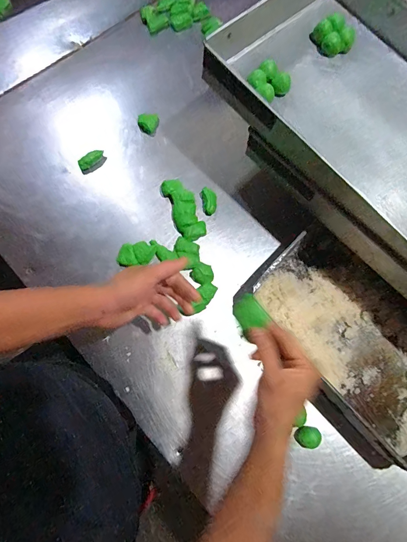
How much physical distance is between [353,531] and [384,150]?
24.42 inches

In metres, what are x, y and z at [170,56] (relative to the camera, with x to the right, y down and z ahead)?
(-0.079, -0.511, 0.741)

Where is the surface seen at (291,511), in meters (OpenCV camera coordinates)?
(0.134, 0.368, 0.473)

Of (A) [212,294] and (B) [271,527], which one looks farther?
(A) [212,294]

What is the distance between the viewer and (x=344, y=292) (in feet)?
1.85

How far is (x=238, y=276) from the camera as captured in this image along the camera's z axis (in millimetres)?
576

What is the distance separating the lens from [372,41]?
2.009 feet

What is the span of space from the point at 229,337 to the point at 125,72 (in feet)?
2.14

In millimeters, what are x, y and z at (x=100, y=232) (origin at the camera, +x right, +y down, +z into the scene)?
(-200, -74, 601)

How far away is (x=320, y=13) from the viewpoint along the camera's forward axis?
1.948 ft

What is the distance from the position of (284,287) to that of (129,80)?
594 mm

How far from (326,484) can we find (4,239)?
0.71m

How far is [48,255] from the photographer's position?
1.938 ft

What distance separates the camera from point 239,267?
58.3 cm

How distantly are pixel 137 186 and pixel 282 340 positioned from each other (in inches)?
16.43

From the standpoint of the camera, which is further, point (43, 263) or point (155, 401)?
point (43, 263)

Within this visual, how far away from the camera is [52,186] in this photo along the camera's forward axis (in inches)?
24.75

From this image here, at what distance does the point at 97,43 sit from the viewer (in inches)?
29.24

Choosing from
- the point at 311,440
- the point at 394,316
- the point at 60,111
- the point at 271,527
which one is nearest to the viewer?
the point at 271,527

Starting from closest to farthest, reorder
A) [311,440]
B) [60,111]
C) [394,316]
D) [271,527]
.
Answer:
[271,527] → [311,440] → [394,316] → [60,111]

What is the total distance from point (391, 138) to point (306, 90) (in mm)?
174

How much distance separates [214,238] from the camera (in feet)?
1.95

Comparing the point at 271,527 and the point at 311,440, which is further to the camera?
the point at 311,440
